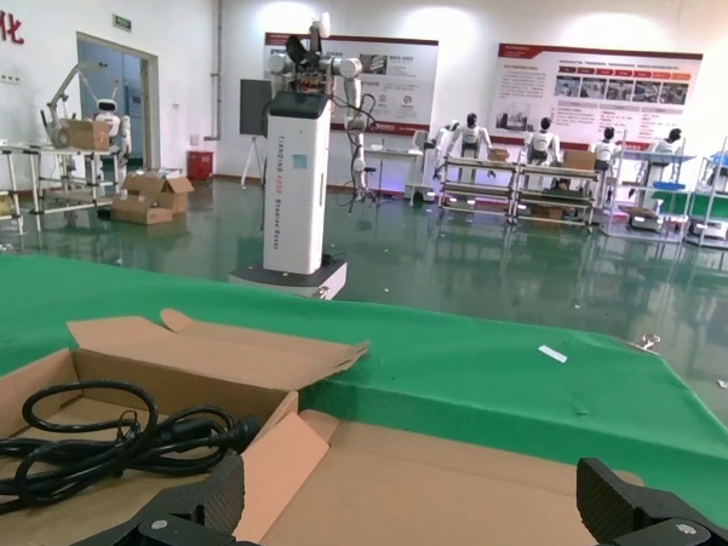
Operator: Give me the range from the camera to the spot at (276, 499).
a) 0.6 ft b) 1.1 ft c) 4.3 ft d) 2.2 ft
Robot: b
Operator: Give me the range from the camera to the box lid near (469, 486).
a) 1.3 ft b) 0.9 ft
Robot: a
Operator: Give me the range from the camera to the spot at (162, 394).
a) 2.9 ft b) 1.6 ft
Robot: b
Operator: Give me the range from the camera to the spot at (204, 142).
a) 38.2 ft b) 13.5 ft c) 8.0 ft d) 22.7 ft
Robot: d
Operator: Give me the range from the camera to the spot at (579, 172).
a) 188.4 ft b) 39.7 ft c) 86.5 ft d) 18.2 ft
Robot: d
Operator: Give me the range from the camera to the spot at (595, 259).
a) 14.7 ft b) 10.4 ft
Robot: a
